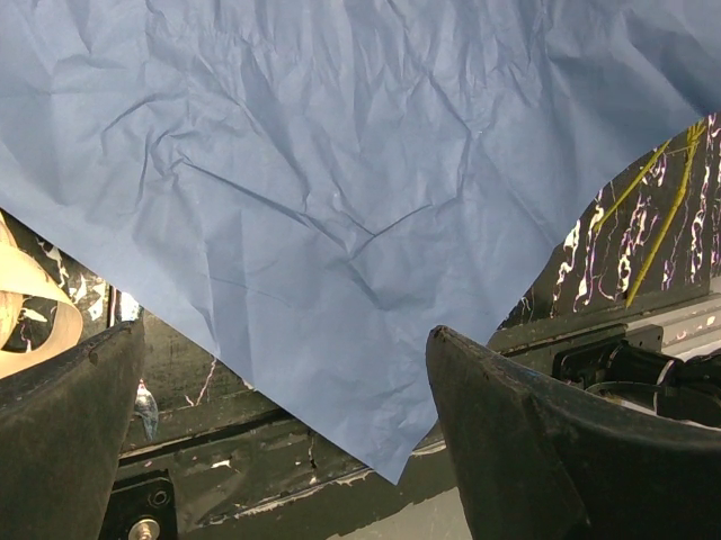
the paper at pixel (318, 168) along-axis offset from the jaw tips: 18.6 cm.
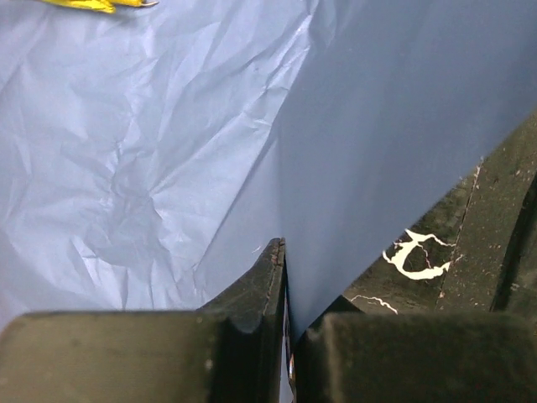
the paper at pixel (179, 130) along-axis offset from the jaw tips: 8.7 cm.
